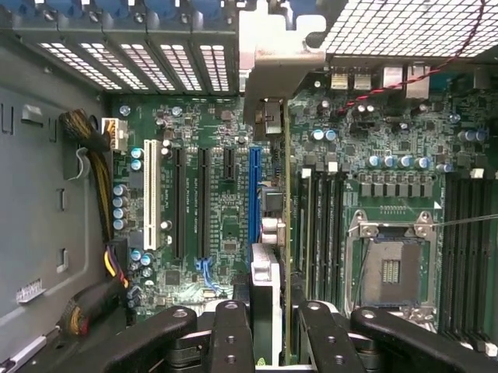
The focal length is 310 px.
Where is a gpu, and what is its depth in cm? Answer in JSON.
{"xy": [269, 295], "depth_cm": 12.1}
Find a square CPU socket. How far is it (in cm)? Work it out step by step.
Pixel: (389, 269)
Endpoints: (346, 260), (436, 260)
Size in pixels = 436 - 346 = 90 px
Real size: about 7.8 cm
Distance = focal length * real size / size in pixels = 310 * 7.8 / 90 = 26.9 cm
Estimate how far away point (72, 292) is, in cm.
21.0
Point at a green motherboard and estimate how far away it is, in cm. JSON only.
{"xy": [225, 233], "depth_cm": 25.7}
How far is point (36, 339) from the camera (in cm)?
17.1
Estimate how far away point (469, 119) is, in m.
0.26
